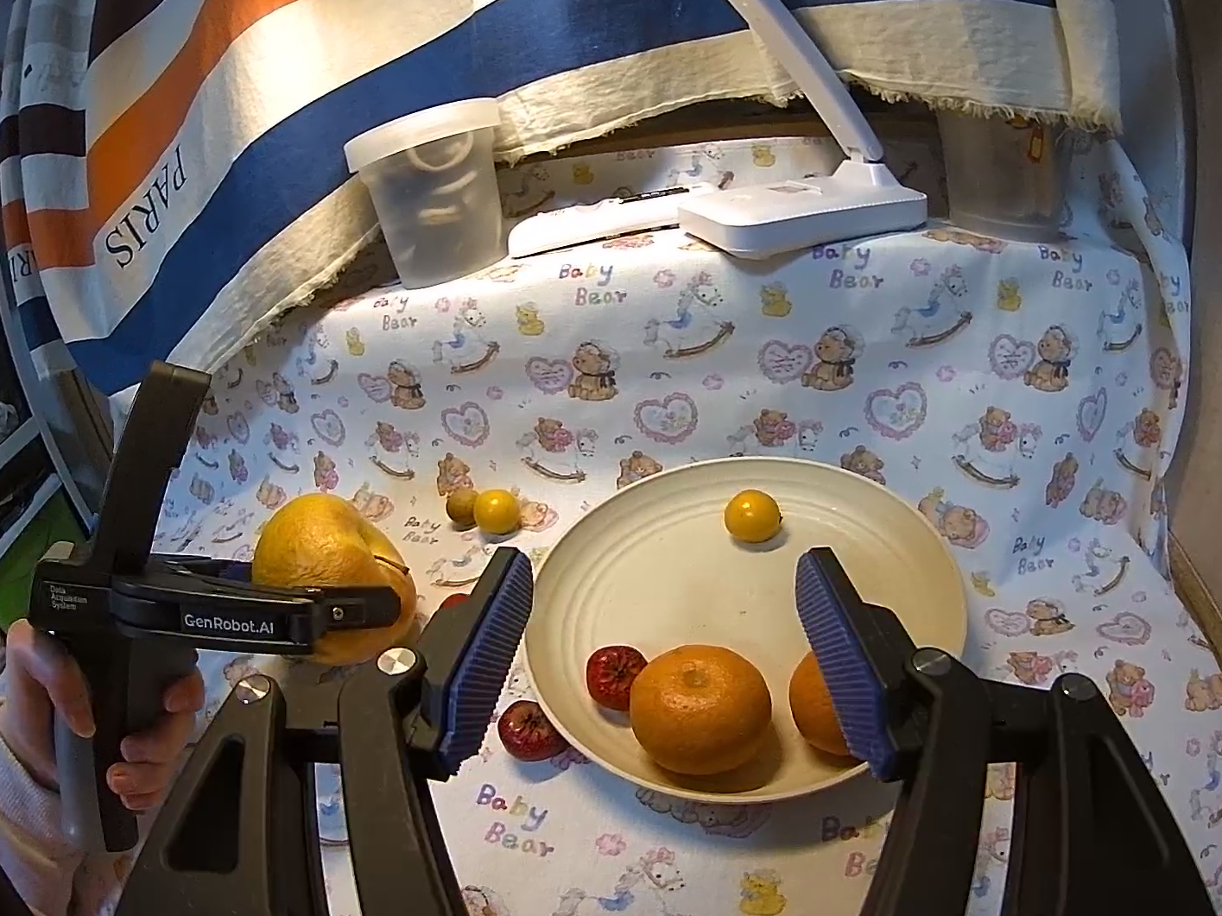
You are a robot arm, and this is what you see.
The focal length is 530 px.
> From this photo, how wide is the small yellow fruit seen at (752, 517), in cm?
The physical width of the small yellow fruit seen at (752, 517) comes out to 3.0 centimetres.
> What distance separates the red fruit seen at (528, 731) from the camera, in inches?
The red fruit seen at (528, 731) lies at roughly 6.8 inches from the camera.
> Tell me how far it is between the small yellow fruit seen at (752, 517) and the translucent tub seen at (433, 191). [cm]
The 3D distance between the small yellow fruit seen at (752, 517) and the translucent tub seen at (433, 191) comes to 25.8 centimetres.
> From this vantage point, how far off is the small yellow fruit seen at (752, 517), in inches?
The small yellow fruit seen at (752, 517) sits 10.4 inches from the camera.
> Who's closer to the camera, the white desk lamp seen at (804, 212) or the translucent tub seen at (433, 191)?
Of the white desk lamp seen at (804, 212) and the translucent tub seen at (433, 191), nearest the camera position is the white desk lamp.
